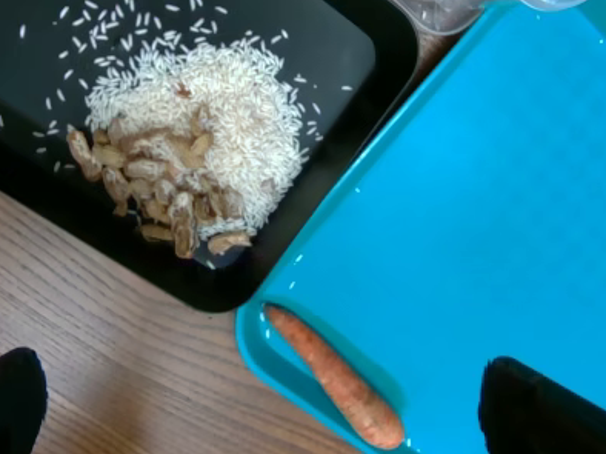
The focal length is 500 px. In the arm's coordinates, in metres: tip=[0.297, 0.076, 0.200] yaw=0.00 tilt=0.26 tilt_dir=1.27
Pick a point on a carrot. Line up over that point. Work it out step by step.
Carrot: pixel (371, 414)
Where the gripper would land: (236, 188)
Error right in the picture ≈ 0.082 m
Error up in the picture ≈ -0.139 m
Picture right, in the arm's axes = (cos(yaw), sin(yaw)) = (cos(0.00), sin(0.00)) = (1.000, 0.000)
Picture up, in the arm's axes = (-sin(yaw), cos(yaw)) = (0.000, 1.000)
Move = error right * picture right + error up * picture up = 0.082 * (1.000, 0.000) + (-0.139) * (0.000, 1.000) = (0.082, -0.139) m
New position = tip + move = (0.297, 0.076) + (0.082, -0.139) = (0.379, -0.063) m
Length of the move = sqrt(0.082^2 + (-0.139)^2) = 0.161 m
Lined up already (within 0.02 m)? 0.161 >= 0.02, so no
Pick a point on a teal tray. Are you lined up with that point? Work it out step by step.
Teal tray: pixel (528, 234)
Where the gripper would land: (236, 188)
Error right in the picture ≈ 0.184 m
Error up in the picture ≈ -0.032 m
Picture right, in the arm's axes = (cos(yaw), sin(yaw)) = (cos(0.00), sin(0.00)) = (1.000, 0.000)
Picture up, in the arm's axes = (-sin(yaw), cos(yaw)) = (0.000, 1.000)
Move = error right * picture right + error up * picture up = 0.184 * (1.000, 0.000) + (-0.032) * (0.000, 1.000) = (0.184, -0.032) m
New position = tip + move = (0.297, 0.076) + (0.184, -0.032) = (0.481, 0.044) m
Length of the move = sqrt(0.184^2 + (-0.032)^2) = 0.187 m
Lined up (within 0.02 m)? 0.187 >= 0.02, so no
